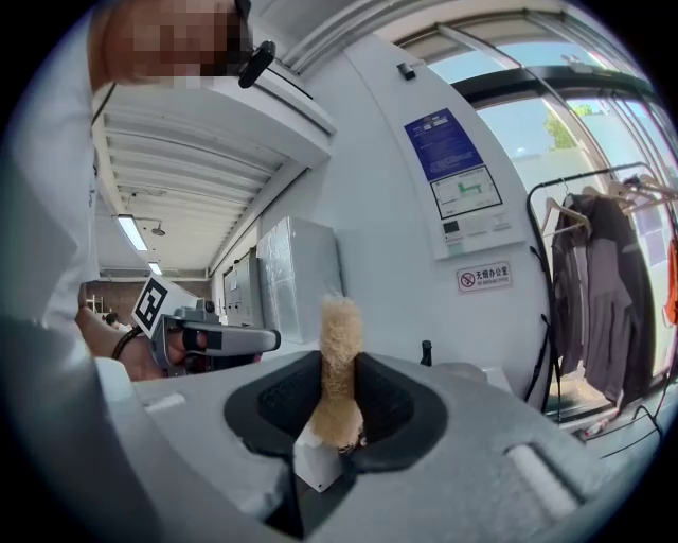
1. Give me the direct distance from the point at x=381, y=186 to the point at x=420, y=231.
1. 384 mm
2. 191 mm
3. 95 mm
1
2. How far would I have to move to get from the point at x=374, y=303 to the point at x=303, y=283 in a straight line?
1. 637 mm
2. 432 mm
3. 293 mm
2
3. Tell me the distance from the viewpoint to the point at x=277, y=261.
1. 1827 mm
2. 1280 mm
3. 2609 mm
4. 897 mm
4
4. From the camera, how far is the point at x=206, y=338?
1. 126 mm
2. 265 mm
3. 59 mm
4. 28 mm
1
